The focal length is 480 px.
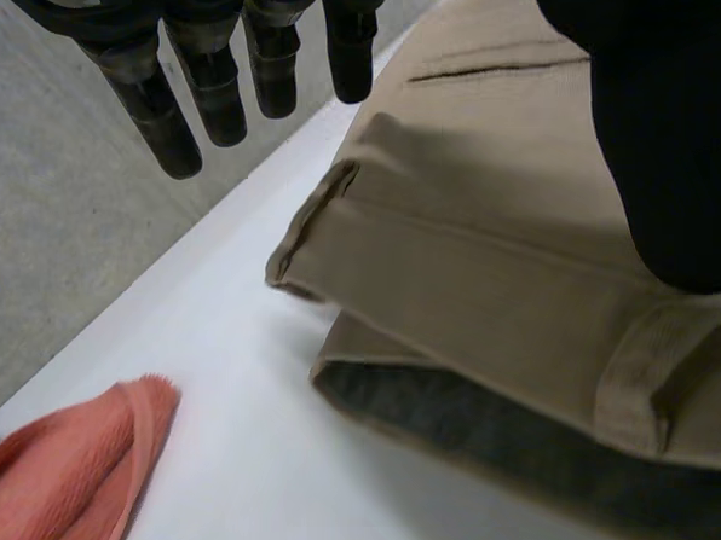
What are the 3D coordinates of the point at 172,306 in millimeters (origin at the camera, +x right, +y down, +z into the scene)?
(-156, 30, 394)

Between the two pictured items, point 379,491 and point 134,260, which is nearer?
point 379,491

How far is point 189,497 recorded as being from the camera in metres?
0.194

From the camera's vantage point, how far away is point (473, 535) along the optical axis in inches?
4.81

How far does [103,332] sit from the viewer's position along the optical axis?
47.8 cm

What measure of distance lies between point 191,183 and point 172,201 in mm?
33

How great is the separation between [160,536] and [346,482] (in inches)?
3.57

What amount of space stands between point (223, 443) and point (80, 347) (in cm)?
36.7

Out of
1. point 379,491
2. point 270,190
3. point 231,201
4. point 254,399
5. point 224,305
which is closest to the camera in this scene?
point 379,491

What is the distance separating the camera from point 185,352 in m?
0.303

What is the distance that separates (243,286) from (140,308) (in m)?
0.185

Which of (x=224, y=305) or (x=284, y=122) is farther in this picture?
(x=284, y=122)

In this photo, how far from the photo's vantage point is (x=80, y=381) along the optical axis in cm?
40.1

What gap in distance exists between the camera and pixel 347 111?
537mm

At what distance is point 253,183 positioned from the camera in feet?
1.864

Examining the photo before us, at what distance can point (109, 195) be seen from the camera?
1.790ft

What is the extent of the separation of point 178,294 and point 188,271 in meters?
0.041

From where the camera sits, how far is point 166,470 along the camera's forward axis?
0.717 feet

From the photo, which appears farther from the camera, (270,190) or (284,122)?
(284,122)

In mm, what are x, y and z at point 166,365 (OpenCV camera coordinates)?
(-126, 62, 308)

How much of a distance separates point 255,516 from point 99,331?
1.328 feet

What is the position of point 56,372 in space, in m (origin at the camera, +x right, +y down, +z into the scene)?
(-0.309, 0.105, 0.480)

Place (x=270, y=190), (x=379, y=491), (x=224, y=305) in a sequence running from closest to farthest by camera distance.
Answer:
(x=379, y=491) < (x=224, y=305) < (x=270, y=190)
